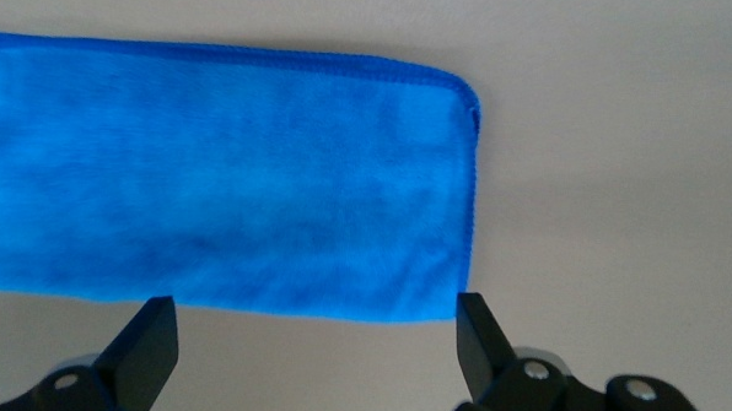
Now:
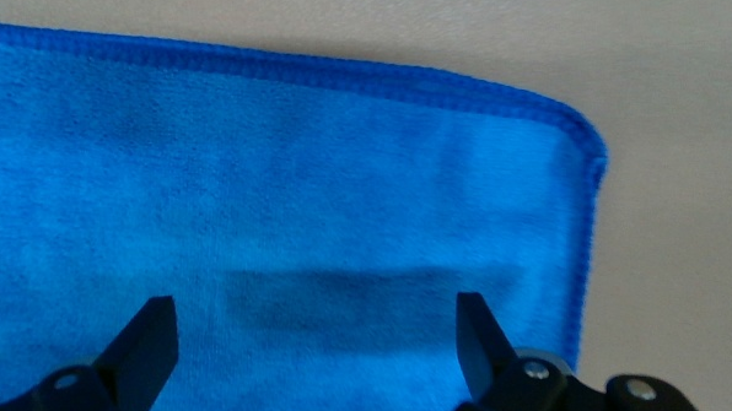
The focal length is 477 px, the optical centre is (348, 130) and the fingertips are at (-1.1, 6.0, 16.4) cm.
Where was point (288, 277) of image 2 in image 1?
[287, 191]
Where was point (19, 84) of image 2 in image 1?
[115, 75]
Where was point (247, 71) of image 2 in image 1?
[256, 62]
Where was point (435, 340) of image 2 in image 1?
[383, 229]
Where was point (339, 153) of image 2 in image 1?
[316, 111]
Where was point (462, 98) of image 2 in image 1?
[391, 74]
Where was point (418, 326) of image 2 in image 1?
[371, 221]
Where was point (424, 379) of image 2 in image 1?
[377, 255]
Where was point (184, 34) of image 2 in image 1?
[215, 40]
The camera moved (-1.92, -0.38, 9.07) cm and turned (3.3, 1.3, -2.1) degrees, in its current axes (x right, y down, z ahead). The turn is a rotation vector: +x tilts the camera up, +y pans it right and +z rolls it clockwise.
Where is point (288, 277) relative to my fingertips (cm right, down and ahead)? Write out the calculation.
Same point in image 1: (287, 191)
Lens distortion: small
Without the rotation = (287, 191) rotated by (-3.3, -1.3, 2.1) degrees = (273, 217)
Disparity in y = 217 − 277 = -60 px
Pixels from centre = 217 − 130 = 87 px
Depth = (focal length × move down − pixels from centre × move ahead) ÷ disparity = (477 × (-0.38) − 87 × 9.07) ÷ (-60) = (-181.26 − 789.09) ÷ (-60) = -970.35 ÷ (-60) = 16.2 cm
Right of the camera = (x − centre x) × depth ÷ focal length = (288 − 348) × 16.2 ÷ 477 = -2.0 cm
Down from the camera = (y − centre y) × depth ÷ focal length = (277 − 130) × 16.2 ÷ 477 = 5.0 cm
Offset = (right, down, depth) − fingertips = (-2.0, 5.0, 16.2) − (-1.1, 6.0, 16.4) = (-0.9, -1.0, -0.2) cm
Between the fingers? yes
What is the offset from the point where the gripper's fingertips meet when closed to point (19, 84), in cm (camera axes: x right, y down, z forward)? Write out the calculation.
Same point in image 1: (115, 75)
Lens distortion: small
Without the rotation = (115, 75) rotated by (-3.3, -1.3, 2.1) degrees = (104, 93)
Disparity in x = 104 − 19 = 85 px
Pixels from centre = 104 − 348 = -244 px
Depth = (focal length × move right − pixels from centre × move ahead) ÷ disparity = (477 × (-1.92) − (-244) × 9.07) ÷ 85 = (-915.84 − (-2213.08)) ÷ 85 = 1297.24 ÷ 85 = 15.3 cm
Right of the camera = (x − centre x) × depth ÷ focal length = (19 − 348) × 15.3 ÷ 477 = -10.6 cm
Down from the camera = (y − centre y) × depth ÷ focal length = (84 − 130) × 15.3 ÷ 477 = -1.5 cm
Offset = (right, down, depth) − fingertips = (-10.6, -1.5, 15.3) − (-1.1, 6.0, 16.4) = (-9.5, -7.5, -1.1) cm
Between the fingers? no
